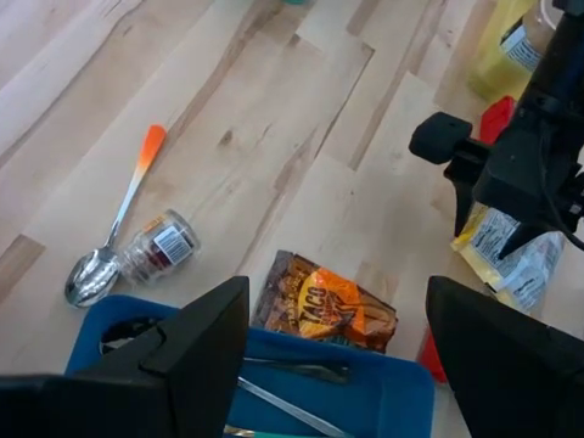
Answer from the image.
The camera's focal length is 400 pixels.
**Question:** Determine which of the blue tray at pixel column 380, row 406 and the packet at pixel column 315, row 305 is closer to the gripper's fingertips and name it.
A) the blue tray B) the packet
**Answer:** B

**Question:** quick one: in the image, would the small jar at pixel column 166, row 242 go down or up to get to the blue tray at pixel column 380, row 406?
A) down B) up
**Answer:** A

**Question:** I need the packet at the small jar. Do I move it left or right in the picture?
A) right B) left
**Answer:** B

